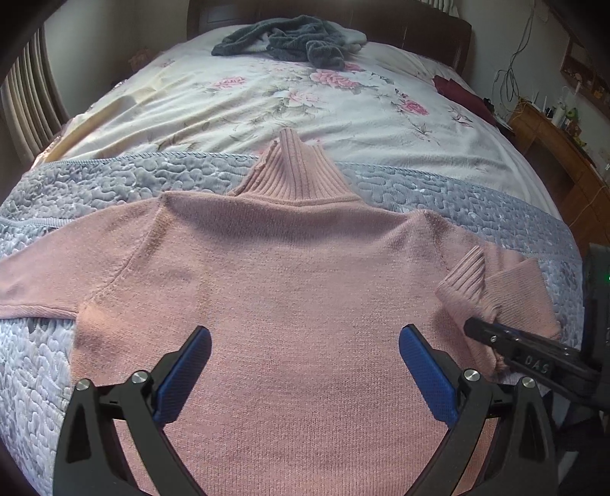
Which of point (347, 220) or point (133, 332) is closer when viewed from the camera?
point (133, 332)

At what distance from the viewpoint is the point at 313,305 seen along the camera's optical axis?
0.22 m

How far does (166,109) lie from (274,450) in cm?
63.8

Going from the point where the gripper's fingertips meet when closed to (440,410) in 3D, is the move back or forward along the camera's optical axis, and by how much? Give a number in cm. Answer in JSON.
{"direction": "back", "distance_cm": 6.9}

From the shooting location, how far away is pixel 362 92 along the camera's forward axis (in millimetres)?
518

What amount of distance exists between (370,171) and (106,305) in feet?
1.32

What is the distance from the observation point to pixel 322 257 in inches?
9.95

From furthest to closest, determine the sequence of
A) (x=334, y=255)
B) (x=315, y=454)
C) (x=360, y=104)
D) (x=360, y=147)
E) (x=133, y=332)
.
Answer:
(x=360, y=104)
(x=360, y=147)
(x=334, y=255)
(x=133, y=332)
(x=315, y=454)

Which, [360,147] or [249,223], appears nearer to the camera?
[249,223]

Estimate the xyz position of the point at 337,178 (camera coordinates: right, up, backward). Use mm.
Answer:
(44, 111, -306)

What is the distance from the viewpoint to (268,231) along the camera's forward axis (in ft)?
0.86

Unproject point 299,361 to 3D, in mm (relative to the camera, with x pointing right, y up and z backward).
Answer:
(-4, -88, -190)

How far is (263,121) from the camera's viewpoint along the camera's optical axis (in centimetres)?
39.4

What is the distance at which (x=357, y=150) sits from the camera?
37.5 centimetres

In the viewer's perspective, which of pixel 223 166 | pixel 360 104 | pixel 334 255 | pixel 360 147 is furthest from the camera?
pixel 360 104

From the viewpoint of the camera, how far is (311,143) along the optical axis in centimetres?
37.8

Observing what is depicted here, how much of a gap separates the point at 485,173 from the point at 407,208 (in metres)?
0.30

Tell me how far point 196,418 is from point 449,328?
0.844 feet

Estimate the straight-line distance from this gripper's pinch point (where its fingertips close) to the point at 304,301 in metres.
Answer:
0.09

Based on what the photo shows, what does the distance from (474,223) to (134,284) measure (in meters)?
0.48

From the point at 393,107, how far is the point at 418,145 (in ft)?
0.60

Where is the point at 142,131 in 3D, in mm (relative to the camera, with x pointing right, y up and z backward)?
(-325, 258, -332)

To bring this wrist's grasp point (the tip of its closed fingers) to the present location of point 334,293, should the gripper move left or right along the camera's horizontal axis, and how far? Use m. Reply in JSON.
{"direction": "right", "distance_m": 0.029}

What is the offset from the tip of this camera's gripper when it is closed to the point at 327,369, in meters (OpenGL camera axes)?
(0.020, -0.061, -0.057)

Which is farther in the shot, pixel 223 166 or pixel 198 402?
pixel 223 166

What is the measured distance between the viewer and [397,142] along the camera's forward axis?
0.40 m

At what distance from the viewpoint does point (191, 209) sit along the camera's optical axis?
0.842 feet
